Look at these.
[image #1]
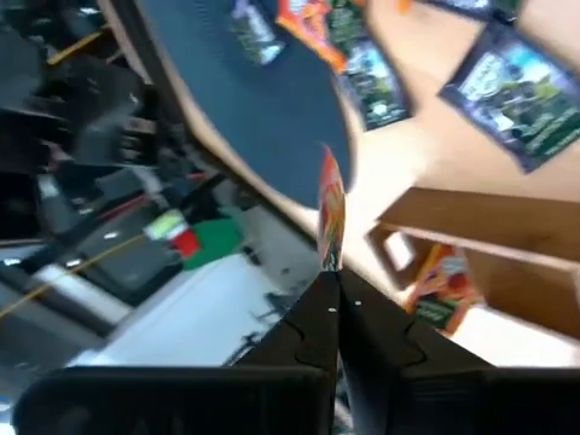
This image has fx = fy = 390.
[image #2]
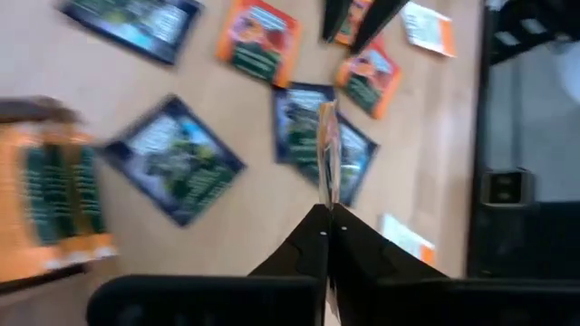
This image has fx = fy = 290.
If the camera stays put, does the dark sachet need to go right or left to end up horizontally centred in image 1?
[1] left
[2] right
[1]
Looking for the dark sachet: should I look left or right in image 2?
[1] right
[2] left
[2]
